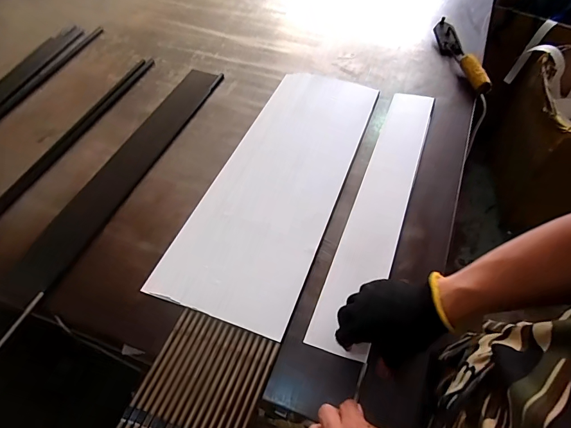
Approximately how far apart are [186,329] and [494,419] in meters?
0.401

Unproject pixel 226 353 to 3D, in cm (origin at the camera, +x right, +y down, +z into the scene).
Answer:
(-7.9, 19.2, 53.3)

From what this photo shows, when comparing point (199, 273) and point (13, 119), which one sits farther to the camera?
point (13, 119)

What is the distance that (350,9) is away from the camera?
5.111ft

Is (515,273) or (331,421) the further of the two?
(331,421)

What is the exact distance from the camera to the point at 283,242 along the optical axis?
630 mm

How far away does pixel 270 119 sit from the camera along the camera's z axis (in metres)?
0.719

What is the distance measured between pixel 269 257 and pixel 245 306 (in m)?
0.089

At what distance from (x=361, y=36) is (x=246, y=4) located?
780 millimetres

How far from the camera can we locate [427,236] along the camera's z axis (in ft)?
2.000

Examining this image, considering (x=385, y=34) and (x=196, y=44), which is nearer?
(x=196, y=44)

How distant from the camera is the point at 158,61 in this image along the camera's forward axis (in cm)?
93.5

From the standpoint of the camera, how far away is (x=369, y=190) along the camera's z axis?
0.668m

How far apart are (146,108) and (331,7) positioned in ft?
3.559

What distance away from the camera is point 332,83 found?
2.685 ft

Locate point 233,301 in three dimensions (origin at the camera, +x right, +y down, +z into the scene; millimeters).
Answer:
(-74, 129, 566)

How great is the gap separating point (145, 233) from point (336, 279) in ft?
1.098

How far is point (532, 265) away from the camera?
14.72 inches

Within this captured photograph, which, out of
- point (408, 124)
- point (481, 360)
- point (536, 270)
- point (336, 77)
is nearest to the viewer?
point (536, 270)

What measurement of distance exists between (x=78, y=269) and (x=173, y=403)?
26.7cm

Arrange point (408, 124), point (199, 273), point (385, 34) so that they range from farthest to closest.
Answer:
point (385, 34) > point (408, 124) > point (199, 273)

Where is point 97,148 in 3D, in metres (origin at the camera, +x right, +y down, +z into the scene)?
(-0.382, -0.135, 0.801)

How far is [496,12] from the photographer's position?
1.283 meters
